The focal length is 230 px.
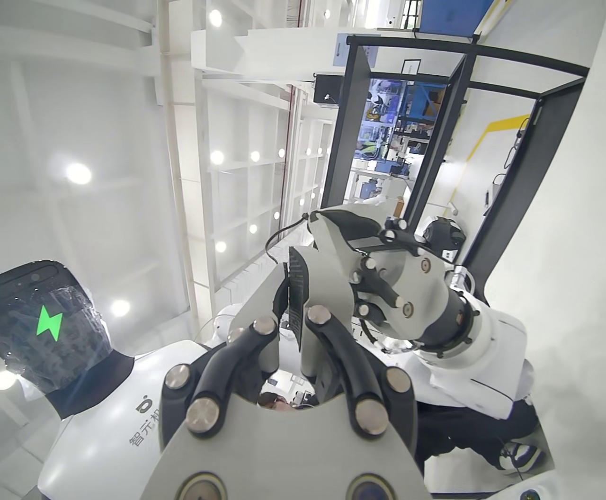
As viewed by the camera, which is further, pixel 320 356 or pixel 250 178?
pixel 250 178

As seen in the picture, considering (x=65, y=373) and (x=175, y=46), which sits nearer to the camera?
(x=65, y=373)

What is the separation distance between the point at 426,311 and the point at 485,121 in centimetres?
305.3

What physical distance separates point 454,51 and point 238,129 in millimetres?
3523

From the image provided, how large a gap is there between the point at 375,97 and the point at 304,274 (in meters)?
4.057

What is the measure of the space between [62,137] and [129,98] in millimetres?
816

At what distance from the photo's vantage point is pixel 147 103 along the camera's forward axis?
254.5 centimetres

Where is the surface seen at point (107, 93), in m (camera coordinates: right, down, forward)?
(-1.961, -1.565, 2.175)

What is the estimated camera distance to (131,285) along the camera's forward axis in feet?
9.233

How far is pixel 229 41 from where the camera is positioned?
2.842 m

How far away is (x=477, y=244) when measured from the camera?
97.2 centimetres

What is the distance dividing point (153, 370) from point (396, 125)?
399.2 cm

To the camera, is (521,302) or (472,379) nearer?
(472,379)

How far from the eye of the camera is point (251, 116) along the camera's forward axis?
370.0 centimetres

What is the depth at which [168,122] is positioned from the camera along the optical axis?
2666 millimetres

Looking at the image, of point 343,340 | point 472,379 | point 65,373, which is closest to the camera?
point 343,340

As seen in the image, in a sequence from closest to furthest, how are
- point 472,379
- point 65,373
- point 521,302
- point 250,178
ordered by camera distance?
point 472,379
point 65,373
point 521,302
point 250,178

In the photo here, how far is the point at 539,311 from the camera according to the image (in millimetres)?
313

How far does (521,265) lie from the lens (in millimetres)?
387

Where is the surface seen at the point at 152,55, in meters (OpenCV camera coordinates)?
(-1.677, -2.188, 2.434)

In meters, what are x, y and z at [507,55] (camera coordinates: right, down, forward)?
(0.540, -0.494, 0.523)

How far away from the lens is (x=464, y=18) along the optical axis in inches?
92.59

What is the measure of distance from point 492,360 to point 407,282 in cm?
13.0
